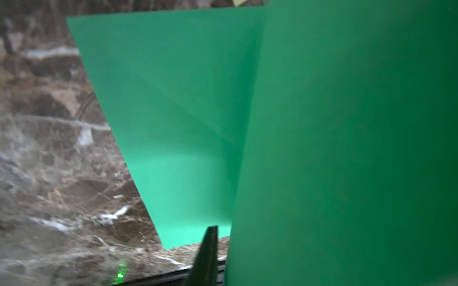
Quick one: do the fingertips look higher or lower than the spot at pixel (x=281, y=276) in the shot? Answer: higher
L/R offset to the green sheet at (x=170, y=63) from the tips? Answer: left by 3.3cm
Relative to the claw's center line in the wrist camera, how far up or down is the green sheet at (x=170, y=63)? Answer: up by 8.4cm
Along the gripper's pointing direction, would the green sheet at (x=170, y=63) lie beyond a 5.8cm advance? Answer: no
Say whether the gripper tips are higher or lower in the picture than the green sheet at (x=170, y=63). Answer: lower
